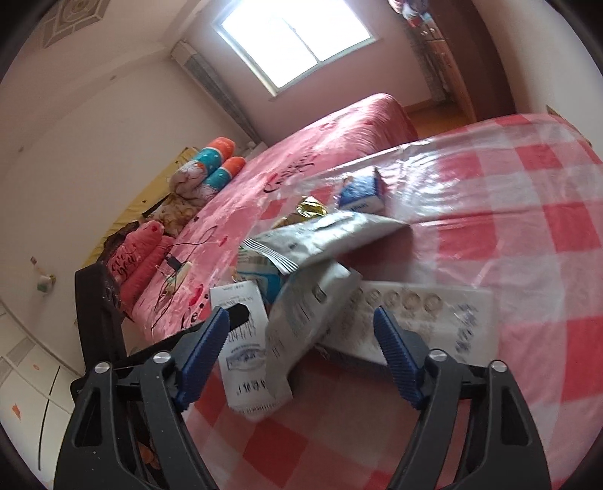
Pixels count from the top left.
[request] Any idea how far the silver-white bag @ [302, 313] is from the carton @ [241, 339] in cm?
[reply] About 8.2 cm.
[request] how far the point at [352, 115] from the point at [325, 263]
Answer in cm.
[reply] About 120.7 cm.
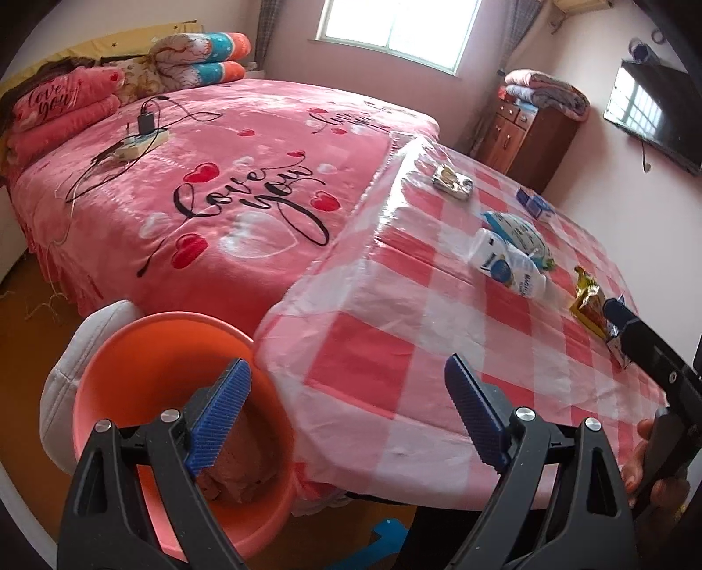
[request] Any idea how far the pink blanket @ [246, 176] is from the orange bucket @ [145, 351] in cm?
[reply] About 37.7 cm.
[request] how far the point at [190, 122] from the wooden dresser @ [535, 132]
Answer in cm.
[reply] About 175.0 cm.
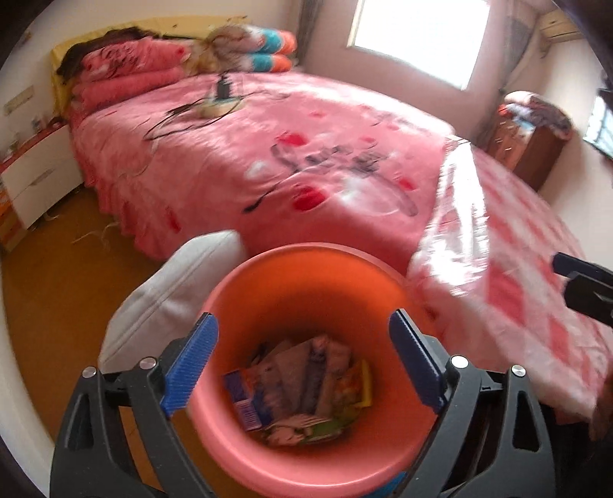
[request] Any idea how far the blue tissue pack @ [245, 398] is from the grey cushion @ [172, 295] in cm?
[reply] About 13.3 cm.
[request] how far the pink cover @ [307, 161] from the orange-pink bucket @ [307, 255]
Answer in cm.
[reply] About 25.3 cm.
